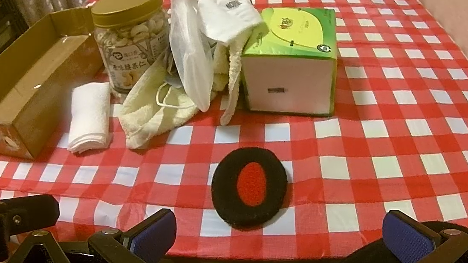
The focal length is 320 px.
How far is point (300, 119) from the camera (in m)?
0.361
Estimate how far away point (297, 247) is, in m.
0.249
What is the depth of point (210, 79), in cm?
31.7
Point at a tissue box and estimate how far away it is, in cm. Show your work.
Location: (290, 51)
Endpoints: (241, 57), (336, 63)
Size in the image = sqrt((336 - 241)^2 + (63 - 57)^2) = 95 px
Actual size: about 9.5 cm
Depth = focal length * actual size / size in the image = 320 * 9.5 / 95 = 32.0 cm
